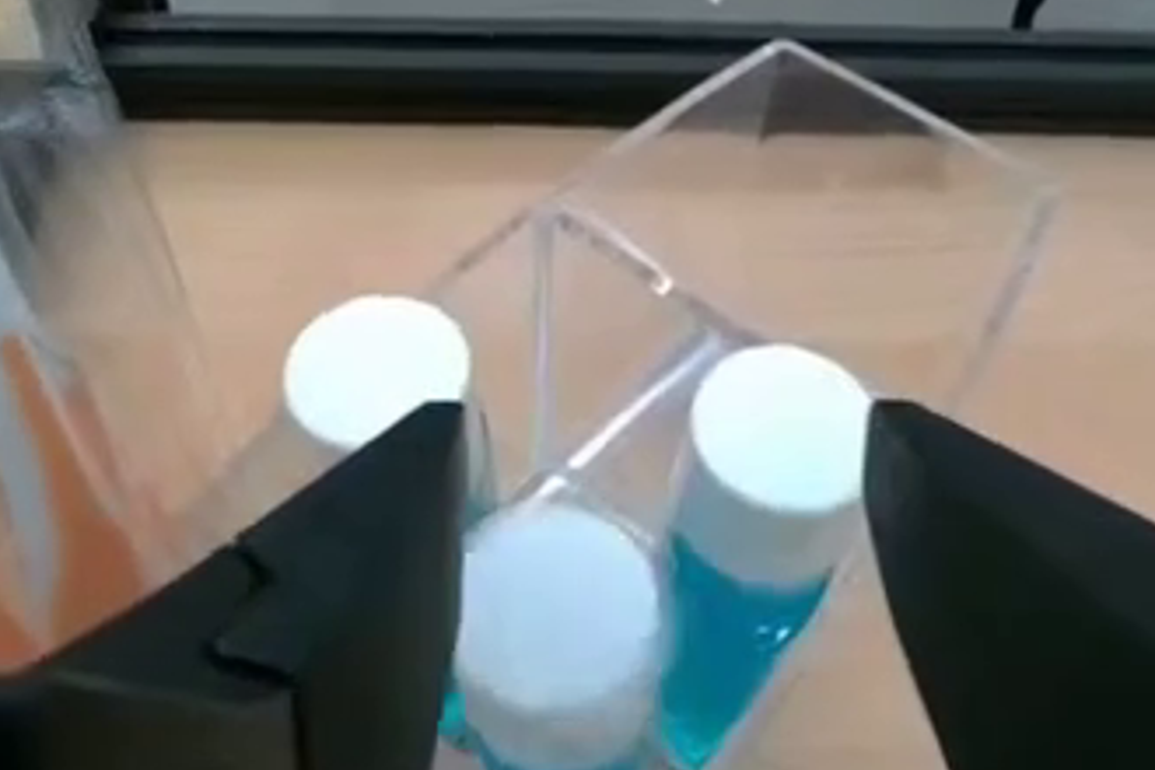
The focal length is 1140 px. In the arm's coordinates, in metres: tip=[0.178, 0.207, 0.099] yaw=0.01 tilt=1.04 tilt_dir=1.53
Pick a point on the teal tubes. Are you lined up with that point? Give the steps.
Teal tubes: pixel (775, 519)
Where the gripper would land if it went straight down: (631, 544)
Offset right in the picture ≈ 0.016 m
Offset up in the picture ≈ 0.002 m
Picture right, in the arm's axes = (cos(yaw), sin(yaw)) = (cos(0.01), sin(0.01)) = (1.000, 0.010)
Picture up, in the arm's axes = (-sin(yaw), cos(yaw)) = (-0.010, 1.000)
Move = offset right · picture right + offset up · picture up = 0.016 · (1.000, 0.010) + 0.002 · (-0.010, 1.000) = (0.016, 0.002) m
New position = tip + move = (0.178, 0.207) + (0.016, 0.002) = (0.194, 0.209) m
Distance to move = √(0.016² + 0.002²) = 0.016 m
Lined up (within 0.02 m)? 0.016 < 0.02, so yes
